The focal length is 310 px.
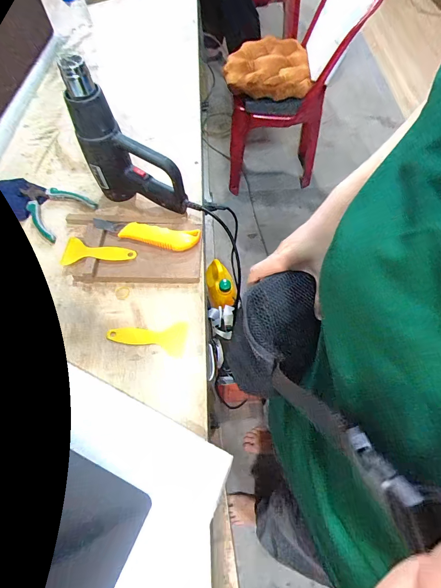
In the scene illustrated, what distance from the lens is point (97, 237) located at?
540 millimetres

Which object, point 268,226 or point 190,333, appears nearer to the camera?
point 190,333

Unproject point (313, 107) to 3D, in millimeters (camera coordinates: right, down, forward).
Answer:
(398, -796, 1334)

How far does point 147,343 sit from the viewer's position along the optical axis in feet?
1.52

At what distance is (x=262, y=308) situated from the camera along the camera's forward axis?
12.92 inches

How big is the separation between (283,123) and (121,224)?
1125 millimetres

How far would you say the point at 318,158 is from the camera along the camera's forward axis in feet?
6.90

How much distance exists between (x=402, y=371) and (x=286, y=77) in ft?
4.74

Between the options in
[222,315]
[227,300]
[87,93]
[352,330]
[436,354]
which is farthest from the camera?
[227,300]

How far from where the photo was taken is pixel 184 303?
491mm

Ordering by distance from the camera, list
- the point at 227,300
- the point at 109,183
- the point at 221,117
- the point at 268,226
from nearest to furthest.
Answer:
the point at 109,183 < the point at 227,300 < the point at 268,226 < the point at 221,117

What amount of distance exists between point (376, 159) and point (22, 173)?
65.8cm

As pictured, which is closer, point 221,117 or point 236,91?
point 236,91

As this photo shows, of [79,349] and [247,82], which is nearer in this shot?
[79,349]

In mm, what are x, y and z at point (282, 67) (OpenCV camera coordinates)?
(257, -929, 1285)

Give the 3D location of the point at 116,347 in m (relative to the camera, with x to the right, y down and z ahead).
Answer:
(-0.154, 0.079, 0.460)

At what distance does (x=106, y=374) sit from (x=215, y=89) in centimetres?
220.6

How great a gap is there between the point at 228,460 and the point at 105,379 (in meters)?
0.20

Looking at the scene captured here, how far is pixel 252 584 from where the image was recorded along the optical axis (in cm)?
96.4

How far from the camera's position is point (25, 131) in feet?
2.34

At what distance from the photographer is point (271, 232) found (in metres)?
1.59

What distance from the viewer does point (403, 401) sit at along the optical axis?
0.14 metres

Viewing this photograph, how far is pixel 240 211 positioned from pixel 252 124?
17.31 inches
